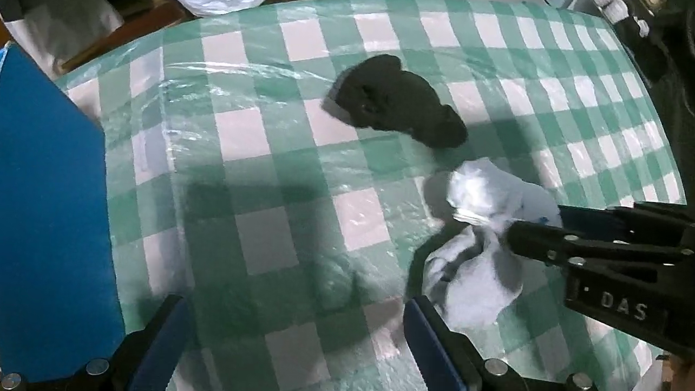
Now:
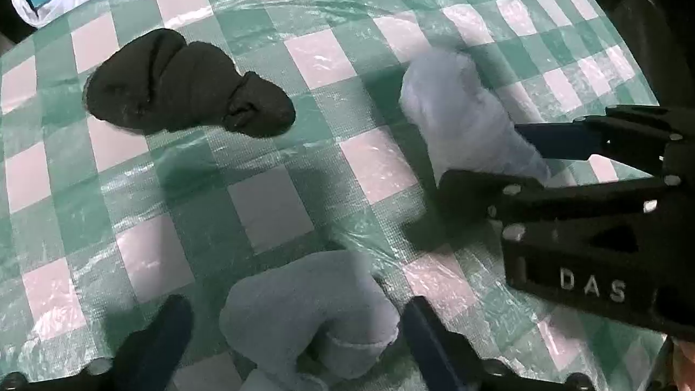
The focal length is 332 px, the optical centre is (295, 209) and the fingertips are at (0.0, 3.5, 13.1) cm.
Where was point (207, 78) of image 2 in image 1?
[431, 100]
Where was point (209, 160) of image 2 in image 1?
[403, 157]
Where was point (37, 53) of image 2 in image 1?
[244, 30]
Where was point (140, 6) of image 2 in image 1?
[343, 23]
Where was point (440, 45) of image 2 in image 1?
[537, 107]
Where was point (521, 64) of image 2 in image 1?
[585, 128]
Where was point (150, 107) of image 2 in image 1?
[380, 110]
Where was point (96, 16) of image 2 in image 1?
[303, 18]
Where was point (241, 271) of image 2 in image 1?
[419, 237]
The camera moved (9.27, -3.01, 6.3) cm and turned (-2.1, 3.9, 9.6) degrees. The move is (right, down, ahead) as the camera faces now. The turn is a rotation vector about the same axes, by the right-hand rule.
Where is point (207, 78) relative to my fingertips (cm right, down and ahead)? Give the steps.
Same point in image 1: (431, 100)
Lens distortion: too large to triangulate
Depth by eye ≈ 13.0 cm
Right of the camera ≈ -3.8 cm
Down from the camera ≈ -5.6 cm
From the fingertips = (right, down, depth) − fingertips = (-3.8, -5.6, 13.0) − (0.0, 3.5, 13.1) = (-3.8, -9.1, -0.1) cm
Between the fingers? no
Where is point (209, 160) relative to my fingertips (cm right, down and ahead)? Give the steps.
Same point in image 1: (403, 157)
Lens distortion: small
Corrected for the turn = (403, 157) rotated by (2.1, -3.9, -9.6) degrees = (368, 130)
Shift in x = 368 − 209 = 159 px
Pixels from centre = 368 − 295 = 73 px
Depth = (focal length × move right − pixels from centre × move ahead) ÷ shift = (332 × 9.27 − 73 × 6.3) ÷ 159 = (3077.64 − 459.9) ÷ 159 = 2617.74 ÷ 159 = 16.5 cm
Right of the camera = (x − centre x) × depth ÷ focal length = (209 − 295) × 16.5 ÷ 332 = -4.3 cm
Down from the camera = (y − centre y) × depth ÷ focal length = (160 − 209) × 16.5 ÷ 332 = -2.4 cm
From the fingertips = (right, down, depth) − fingertips = (-4.3, -2.4, 16.5) − (0.0, 3.5, 13.1) = (-4.3, -5.9, 3.4) cm
Between the fingers? no
